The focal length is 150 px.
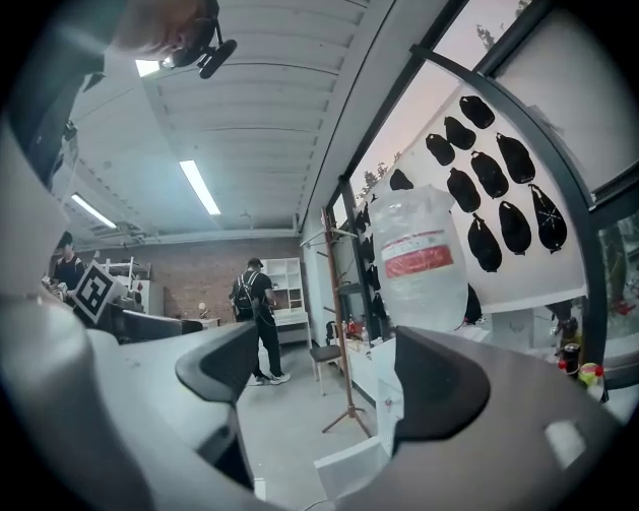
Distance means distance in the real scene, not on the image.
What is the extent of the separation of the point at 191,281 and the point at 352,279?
3496mm

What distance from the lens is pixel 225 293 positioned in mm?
3037

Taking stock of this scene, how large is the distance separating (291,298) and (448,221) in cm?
317.4

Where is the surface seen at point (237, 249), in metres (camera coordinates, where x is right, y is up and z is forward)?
(-1.925, 0.141, 3.336)

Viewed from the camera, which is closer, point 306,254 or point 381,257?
point 381,257

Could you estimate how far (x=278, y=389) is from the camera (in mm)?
1412

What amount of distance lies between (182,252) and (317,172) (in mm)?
3607

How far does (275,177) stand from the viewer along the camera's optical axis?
87.67 inches

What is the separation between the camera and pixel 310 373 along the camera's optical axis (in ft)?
5.787

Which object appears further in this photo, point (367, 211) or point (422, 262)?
point (367, 211)

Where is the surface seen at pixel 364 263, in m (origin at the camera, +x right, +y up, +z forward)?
(0.502, -0.092, 1.673)

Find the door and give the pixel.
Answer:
(350,469)

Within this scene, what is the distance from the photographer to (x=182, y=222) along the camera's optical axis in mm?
2701

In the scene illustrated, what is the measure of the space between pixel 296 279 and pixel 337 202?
184.3cm

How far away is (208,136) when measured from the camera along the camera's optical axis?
1307mm

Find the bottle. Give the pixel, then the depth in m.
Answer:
(423,265), 0.352 m

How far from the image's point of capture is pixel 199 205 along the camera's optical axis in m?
2.388

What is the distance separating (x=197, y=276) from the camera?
2.965 meters

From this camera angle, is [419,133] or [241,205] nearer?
[419,133]
